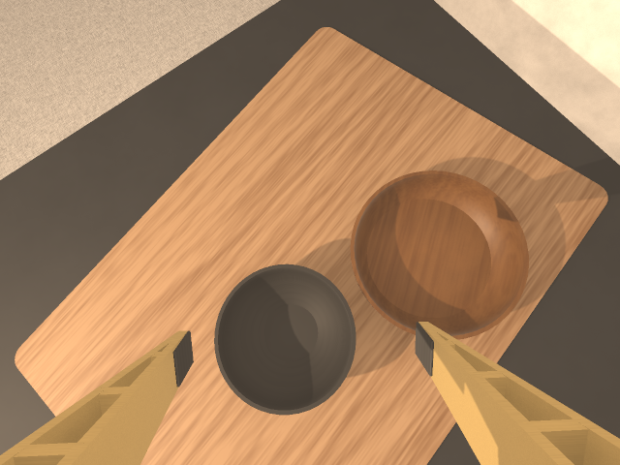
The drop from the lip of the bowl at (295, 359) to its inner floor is 39 millimeters.
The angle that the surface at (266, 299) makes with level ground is 39 degrees.
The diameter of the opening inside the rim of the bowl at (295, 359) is 106 millimeters.
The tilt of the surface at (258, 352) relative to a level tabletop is 36 degrees.
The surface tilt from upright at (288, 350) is 90 degrees.
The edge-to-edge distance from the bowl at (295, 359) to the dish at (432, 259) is 16 millimeters.
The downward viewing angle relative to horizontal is 75 degrees.
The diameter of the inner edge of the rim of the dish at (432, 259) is 137 millimeters.
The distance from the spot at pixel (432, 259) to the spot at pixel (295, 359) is 153 millimeters.
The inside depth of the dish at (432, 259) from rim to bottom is 28 millimeters.
